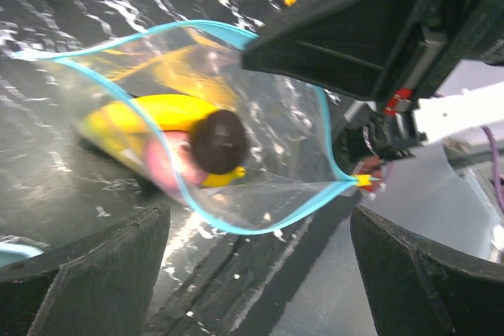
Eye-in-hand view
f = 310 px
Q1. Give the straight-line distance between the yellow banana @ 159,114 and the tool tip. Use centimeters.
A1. 21.1 cm

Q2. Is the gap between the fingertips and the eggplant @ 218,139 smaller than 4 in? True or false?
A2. false

